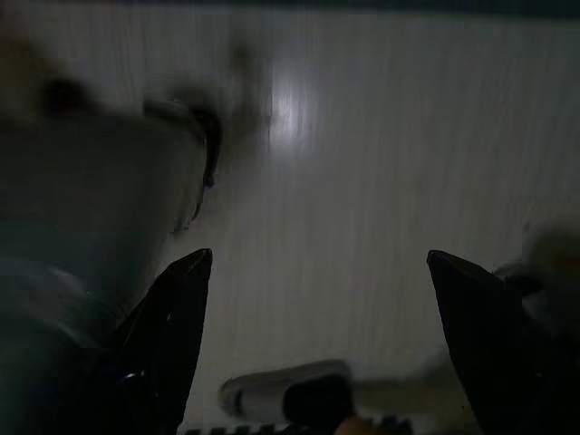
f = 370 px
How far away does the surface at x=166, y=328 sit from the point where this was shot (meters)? roughly 0.074 meters
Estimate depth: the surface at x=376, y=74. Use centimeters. roughly 53.2 centimeters
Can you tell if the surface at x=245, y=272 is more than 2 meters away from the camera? no
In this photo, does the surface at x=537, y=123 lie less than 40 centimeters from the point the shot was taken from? no
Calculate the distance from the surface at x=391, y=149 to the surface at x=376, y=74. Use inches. roughly 4.5 inches
